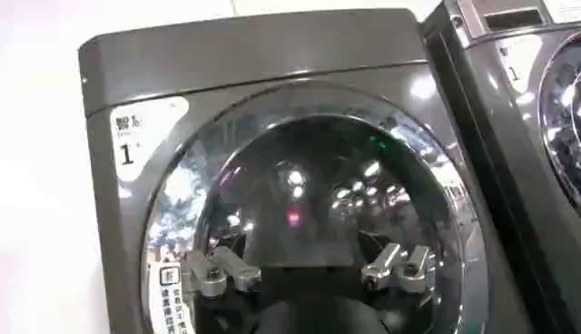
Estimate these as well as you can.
Q1. Find the real distance, not the image one, between pixel (493, 161) and pixel (317, 204). A rough figure will do. Answer in a sentence.
A1. The distance is about 45 cm.

Q2. Along the camera's viewing axis, how much farther is pixel (405, 26) than pixel (317, 204)? A rough figure will do. Tell me briefly.
A2. Approximately 10 cm.

Q3. How far back from the lens is pixel (331, 122)? A rough figure will do. Answer in a sentence.
A3. That's 50 cm.

Q4. Pixel (372, 222) closer than 74 cm to the lens? True or false?
A4. true

Q5. Let me check the distance from pixel (372, 222) to pixel (264, 228). A rough figure will do. Tell me briefly.
A5. Around 19 cm, point to point.

